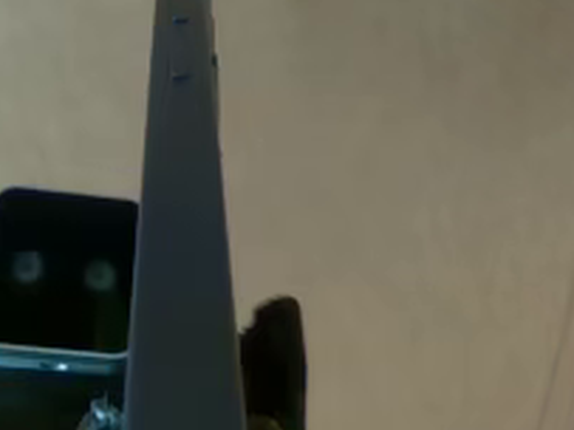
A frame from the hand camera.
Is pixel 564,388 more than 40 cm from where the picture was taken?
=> Yes.
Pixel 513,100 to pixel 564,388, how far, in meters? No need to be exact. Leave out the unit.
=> 0.35
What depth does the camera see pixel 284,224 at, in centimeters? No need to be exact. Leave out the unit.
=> 59
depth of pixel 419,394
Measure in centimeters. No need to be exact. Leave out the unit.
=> 80
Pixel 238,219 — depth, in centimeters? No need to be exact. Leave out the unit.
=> 58
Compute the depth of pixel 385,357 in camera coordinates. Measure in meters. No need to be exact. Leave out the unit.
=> 0.75
